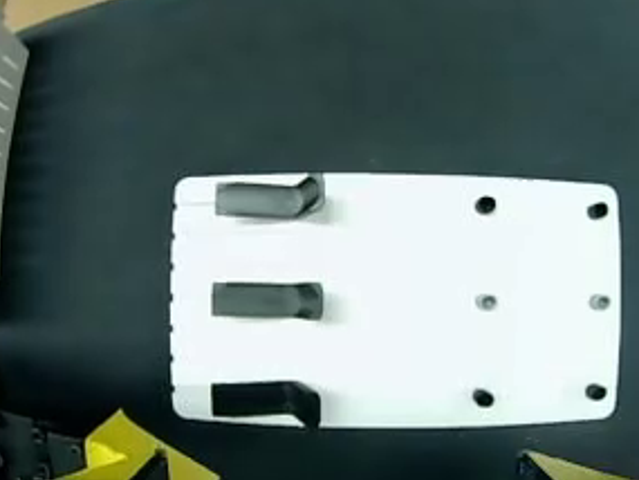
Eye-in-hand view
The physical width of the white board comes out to 158 millimeters.
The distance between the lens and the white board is 287 millimeters.
